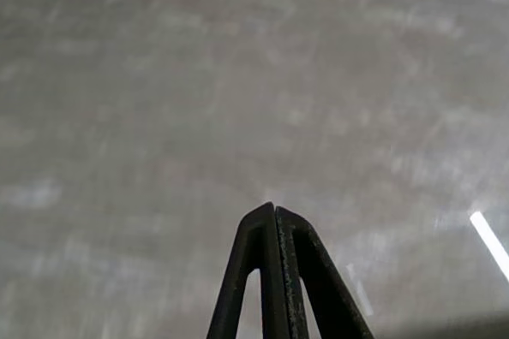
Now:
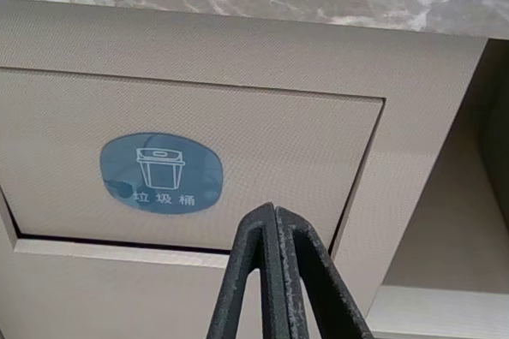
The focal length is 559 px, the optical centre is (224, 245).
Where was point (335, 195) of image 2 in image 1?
out of view
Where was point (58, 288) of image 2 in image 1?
out of view
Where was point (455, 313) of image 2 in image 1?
out of view
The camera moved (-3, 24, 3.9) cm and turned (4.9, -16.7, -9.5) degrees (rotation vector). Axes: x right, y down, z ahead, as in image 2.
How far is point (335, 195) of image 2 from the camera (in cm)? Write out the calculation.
Same point in image 1: out of view, so can't triangulate
Estimated depth ≈ 45.6 cm
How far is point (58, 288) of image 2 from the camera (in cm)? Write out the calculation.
Same point in image 1: out of view, so can't triangulate
Estimated depth ≈ 56.9 cm
